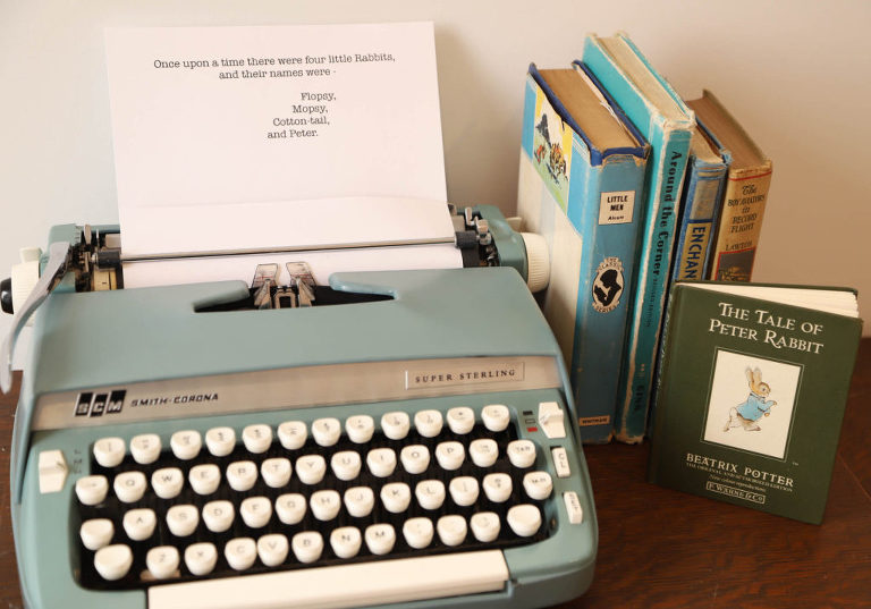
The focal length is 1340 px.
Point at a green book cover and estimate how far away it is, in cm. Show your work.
Location: (754, 394)
Edge pixels: (734, 502), (775, 287)
Apparent size = √((775 − 734)² + (502 − 287)²) = 219 px
Real size ≈ 13.3 cm
Distance from the camera = focal length × real size / apparent size = 1340 × 13.3 / 219 = 81.4 cm
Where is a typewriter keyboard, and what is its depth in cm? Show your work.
Location: (309, 496)
Edge pixels: (77, 516), (547, 472)
Apparent size = √((547 − 77)² + (516 − 472)²) = 472 px
Real size ≈ 25.9 cm
Distance from the camera = focal length × real size / apparent size = 1340 × 25.9 / 472 = 73.5 cm
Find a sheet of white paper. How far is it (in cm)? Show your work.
Location: (276, 135)
Edge pixels: (116, 135), (439, 138)
Apparent size = √((439 − 116)² + (138 − 135)²) = 323 px
Real size ≈ 21.2 cm
Distance from the camera = focal length × real size / apparent size = 1340 × 21.2 / 323 = 88.0 cm
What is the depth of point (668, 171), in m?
0.818
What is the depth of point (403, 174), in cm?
90.4
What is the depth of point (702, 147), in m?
0.836
